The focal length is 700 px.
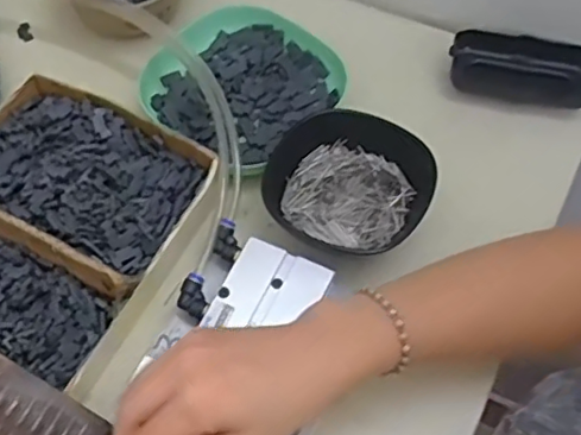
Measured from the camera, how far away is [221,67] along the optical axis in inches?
22.38

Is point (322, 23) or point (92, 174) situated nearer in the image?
point (92, 174)

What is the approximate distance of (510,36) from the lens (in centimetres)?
57.4

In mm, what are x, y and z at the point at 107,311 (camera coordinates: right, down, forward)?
(-116, 60, 428)

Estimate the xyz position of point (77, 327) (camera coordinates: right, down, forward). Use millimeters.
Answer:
(-136, 70, 429)

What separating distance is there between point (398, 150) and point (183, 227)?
15.8 cm

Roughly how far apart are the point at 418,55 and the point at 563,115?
119 millimetres

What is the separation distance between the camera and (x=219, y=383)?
0.331m

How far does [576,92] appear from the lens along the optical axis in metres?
0.557

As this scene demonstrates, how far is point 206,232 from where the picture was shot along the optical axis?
1.534ft

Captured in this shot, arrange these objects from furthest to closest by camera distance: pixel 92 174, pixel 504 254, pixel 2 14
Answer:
1. pixel 2 14
2. pixel 92 174
3. pixel 504 254

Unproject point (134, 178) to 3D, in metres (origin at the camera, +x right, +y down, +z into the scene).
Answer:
(-0.111, -0.027, 0.493)

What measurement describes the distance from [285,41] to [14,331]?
0.311m

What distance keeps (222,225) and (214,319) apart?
2.76 inches

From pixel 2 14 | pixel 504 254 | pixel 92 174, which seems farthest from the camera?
pixel 2 14

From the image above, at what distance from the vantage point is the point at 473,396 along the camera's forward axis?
0.410m

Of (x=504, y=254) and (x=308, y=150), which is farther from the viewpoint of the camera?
(x=308, y=150)

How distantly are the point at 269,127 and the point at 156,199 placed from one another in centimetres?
11.2

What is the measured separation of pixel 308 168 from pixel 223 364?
202 millimetres

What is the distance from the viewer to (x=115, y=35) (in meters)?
0.585

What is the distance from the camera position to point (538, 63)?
57.4cm

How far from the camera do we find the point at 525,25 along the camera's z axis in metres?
0.551
